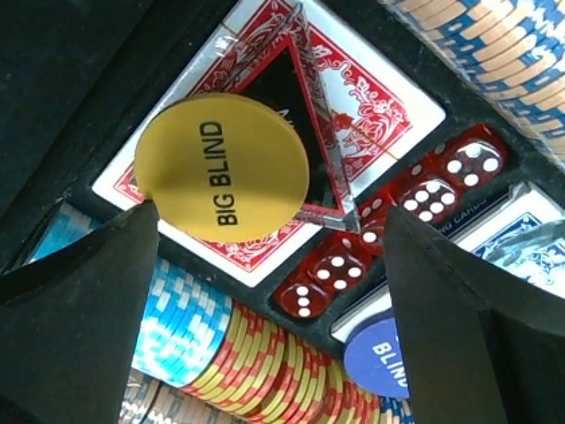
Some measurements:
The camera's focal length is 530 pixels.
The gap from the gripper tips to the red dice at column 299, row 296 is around 2 inches.
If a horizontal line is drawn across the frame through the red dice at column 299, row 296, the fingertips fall above it.
